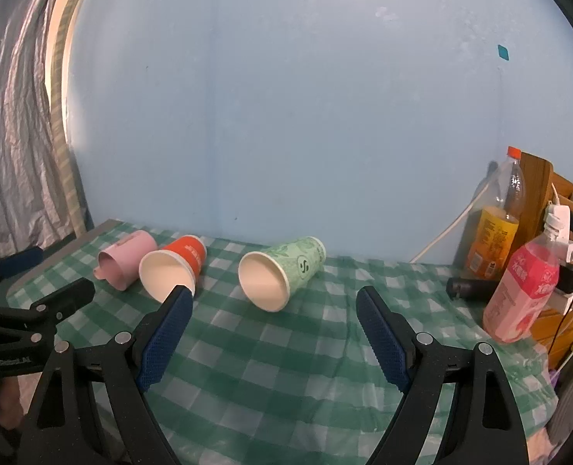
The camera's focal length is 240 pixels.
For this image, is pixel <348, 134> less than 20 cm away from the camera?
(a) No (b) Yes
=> a
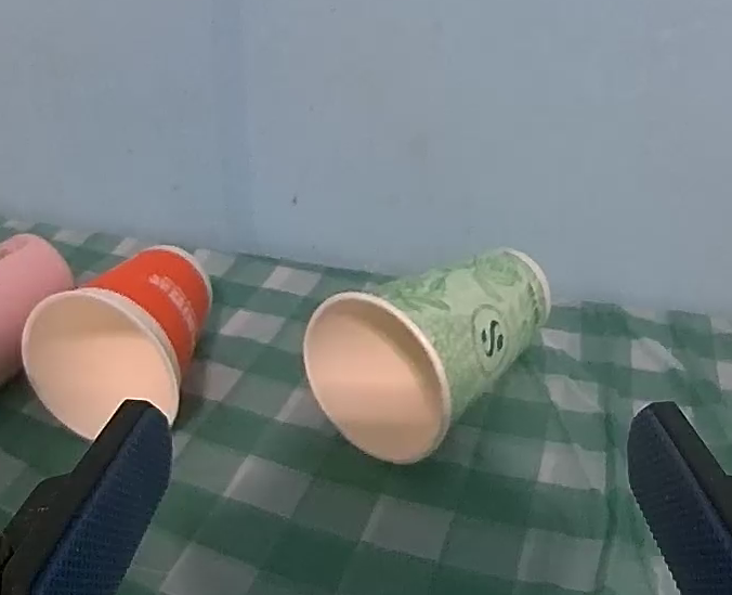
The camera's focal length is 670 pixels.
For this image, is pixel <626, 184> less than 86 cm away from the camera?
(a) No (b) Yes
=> b
